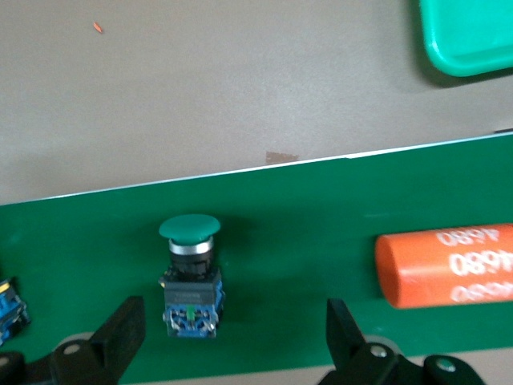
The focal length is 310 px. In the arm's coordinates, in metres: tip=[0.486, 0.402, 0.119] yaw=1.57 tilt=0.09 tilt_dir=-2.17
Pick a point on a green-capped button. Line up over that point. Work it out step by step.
Green-capped button: pixel (191, 228)
Spot straight below the gripper: (248, 272)
Offset right in the image ≈ -0.034 m
Offset up in the image ≈ 0.035 m
Image right, in the arm's axes = (cos(yaw), sin(yaw)) = (cos(1.57), sin(1.57)) = (0.001, 1.000)
Image up, in the arm's axes = (-sin(yaw), cos(yaw)) = (-1.000, 0.001)
Move = offset right * image right + offset up * image up = -0.034 * (0.001, 1.000) + 0.035 * (-1.000, 0.001) = (-0.035, -0.034) m
Goal = tip + move = (0.486, 0.402) + (-0.035, -0.034) = (0.451, 0.368) m
Length of the move = sqrt((-0.035)^2 + (-0.034)^2) = 0.049 m
Already lined up (within 0.02 m)? 0.049 >= 0.02, so no
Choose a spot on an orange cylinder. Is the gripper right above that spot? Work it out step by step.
Orange cylinder: pixel (462, 265)
Spot straight below the gripper: (248, 272)
Offset right in the image ≈ 0.131 m
Offset up in the image ≈ 0.015 m
Image right, in the arm's axes = (cos(yaw), sin(yaw)) = (cos(1.57), sin(1.57)) = (0.001, 1.000)
Image up, in the arm's axes = (-sin(yaw), cos(yaw)) = (-1.000, 0.001)
Move = offset right * image right + offset up * image up = 0.131 * (0.001, 1.000) + 0.015 * (-1.000, 0.001) = (-0.015, 0.131) m
Goal = tip + move = (0.486, 0.402) + (-0.015, 0.131) = (0.471, 0.533) m
Length of the move = sqrt((-0.015)^2 + 0.131^2) = 0.132 m
Lined up (within 0.02 m)? 0.132 >= 0.02, so no
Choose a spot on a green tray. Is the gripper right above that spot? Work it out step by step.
Green tray: pixel (467, 32)
Spot straight below the gripper: (248, 272)
Offset right in the image ≈ 0.182 m
Offset up in the image ≈ 0.187 m
Image right, in the arm's axes = (cos(yaw), sin(yaw)) = (cos(1.57), sin(1.57)) = (0.001, 1.000)
Image up, in the arm's axes = (-sin(yaw), cos(yaw)) = (-1.000, 0.001)
Move = offset right * image right + offset up * image up = 0.182 * (0.001, 1.000) + 0.187 * (-1.000, 0.001) = (-0.187, 0.182) m
Goal = tip + move = (0.486, 0.402) + (-0.187, 0.182) = (0.299, 0.584) m
Length of the move = sqrt((-0.187)^2 + 0.182^2) = 0.261 m
Lined up (within 0.02 m)? 0.261 >= 0.02, so no
